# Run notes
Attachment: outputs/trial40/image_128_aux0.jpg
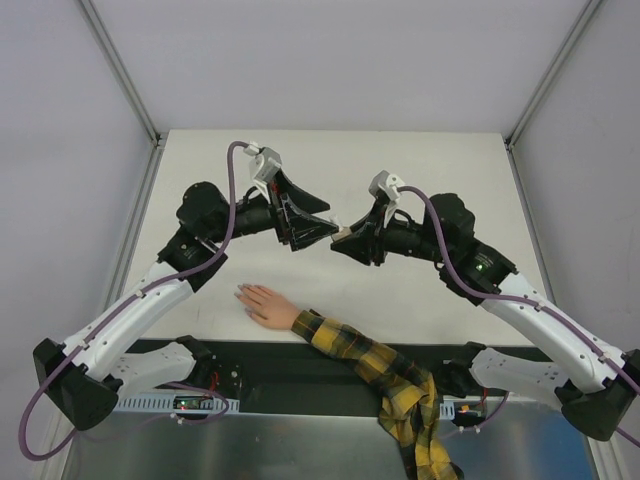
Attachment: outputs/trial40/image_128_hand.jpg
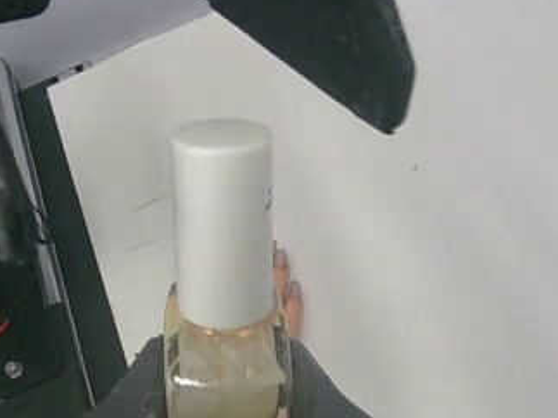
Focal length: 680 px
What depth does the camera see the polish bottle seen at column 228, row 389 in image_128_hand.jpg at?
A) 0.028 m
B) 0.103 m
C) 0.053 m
B
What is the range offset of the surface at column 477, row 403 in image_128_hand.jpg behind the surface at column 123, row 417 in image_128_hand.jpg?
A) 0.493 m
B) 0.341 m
B
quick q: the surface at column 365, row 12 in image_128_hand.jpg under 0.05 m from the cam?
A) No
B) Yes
A
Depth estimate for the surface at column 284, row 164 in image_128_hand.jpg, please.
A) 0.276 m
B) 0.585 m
B
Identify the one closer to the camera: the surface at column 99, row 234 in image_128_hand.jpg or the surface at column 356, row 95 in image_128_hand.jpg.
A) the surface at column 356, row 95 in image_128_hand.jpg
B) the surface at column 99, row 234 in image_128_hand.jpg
A
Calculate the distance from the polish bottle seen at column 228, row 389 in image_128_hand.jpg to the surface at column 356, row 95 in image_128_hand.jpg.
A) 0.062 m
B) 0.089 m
A
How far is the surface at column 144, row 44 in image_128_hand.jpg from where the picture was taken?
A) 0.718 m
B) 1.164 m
A
